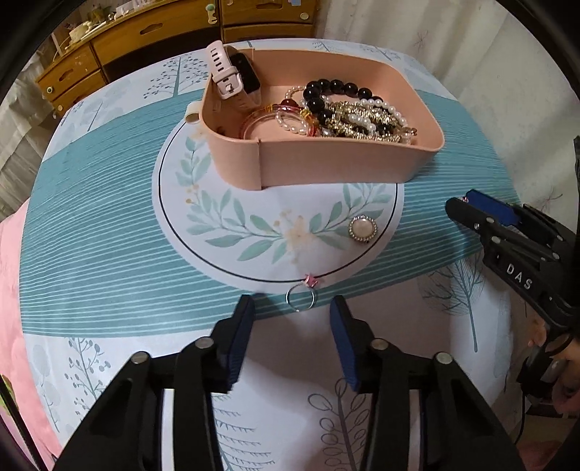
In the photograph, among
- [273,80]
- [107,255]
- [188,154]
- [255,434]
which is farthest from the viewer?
[273,80]

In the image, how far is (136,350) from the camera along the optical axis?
0.11 m

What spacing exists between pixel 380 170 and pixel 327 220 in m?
0.05

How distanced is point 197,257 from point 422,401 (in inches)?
5.50

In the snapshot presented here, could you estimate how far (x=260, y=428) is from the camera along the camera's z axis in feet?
0.34

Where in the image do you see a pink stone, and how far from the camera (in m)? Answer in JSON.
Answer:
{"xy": [300, 296], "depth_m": 0.131}

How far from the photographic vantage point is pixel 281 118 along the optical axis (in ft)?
0.54

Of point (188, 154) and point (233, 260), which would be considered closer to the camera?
point (233, 260)

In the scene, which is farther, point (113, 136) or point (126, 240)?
point (113, 136)

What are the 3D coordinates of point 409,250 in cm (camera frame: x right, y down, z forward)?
(8.8, 0.3, 14.6)

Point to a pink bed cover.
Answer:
(7, 290)

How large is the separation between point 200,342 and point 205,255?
2.85 inches

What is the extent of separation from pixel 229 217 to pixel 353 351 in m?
0.11

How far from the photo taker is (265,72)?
0.17m

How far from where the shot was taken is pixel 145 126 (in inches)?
6.45

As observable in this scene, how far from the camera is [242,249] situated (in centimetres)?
13.7

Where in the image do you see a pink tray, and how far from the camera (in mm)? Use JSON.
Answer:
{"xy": [326, 170], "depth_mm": 139}

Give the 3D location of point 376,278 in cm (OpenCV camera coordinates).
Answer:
(5.8, 2.2, 13.8)

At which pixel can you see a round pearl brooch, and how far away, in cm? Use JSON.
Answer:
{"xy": [363, 228], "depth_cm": 14.5}

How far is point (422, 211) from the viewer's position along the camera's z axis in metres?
0.16

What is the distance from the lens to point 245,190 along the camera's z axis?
0.15 meters
